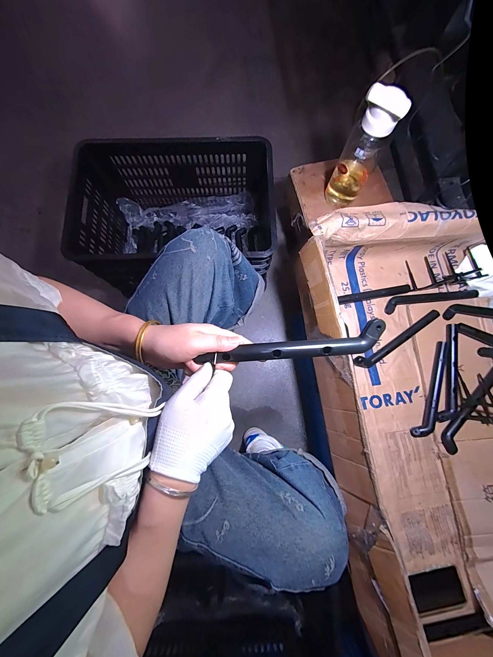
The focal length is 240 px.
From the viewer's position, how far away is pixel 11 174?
1098 millimetres

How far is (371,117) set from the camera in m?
0.48

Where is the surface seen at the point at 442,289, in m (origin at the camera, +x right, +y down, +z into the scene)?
(0.522, -0.105, 0.646)

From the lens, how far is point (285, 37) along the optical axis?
1111 mm

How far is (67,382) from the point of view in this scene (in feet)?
0.64

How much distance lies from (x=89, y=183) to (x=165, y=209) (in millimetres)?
250

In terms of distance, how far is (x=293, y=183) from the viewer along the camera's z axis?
0.71 meters

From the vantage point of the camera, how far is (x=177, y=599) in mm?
685

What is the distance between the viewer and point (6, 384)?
0.16 metres

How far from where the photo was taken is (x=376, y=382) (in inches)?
24.57

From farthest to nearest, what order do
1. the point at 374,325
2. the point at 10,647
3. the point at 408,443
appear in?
the point at 408,443 > the point at 374,325 > the point at 10,647

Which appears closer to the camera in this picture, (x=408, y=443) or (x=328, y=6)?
(x=408, y=443)

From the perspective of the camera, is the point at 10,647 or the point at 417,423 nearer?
the point at 10,647

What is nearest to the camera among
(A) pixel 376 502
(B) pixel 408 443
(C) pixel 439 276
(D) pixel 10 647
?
(D) pixel 10 647

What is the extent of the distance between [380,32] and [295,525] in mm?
1795

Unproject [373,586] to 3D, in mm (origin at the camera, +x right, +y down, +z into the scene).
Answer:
(249, 507, 475)

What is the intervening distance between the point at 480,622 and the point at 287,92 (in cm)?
197.7

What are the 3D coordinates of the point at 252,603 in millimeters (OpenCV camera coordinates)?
(16, 784, 689)

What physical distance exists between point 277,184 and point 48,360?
1.01 metres

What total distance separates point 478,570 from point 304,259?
79.0 cm

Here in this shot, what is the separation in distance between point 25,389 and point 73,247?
592 mm

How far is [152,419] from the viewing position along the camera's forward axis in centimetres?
26.7

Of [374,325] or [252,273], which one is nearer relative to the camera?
[374,325]
